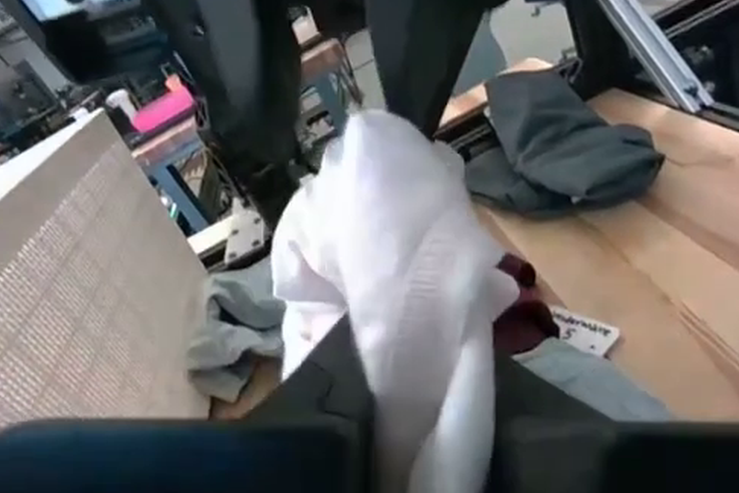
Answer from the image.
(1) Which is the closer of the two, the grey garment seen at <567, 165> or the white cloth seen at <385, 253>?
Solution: The white cloth.
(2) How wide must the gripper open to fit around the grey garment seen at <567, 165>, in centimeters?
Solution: Approximately 13.5 centimeters.
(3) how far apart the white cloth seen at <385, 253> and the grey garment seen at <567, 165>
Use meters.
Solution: Approximately 0.327 meters.
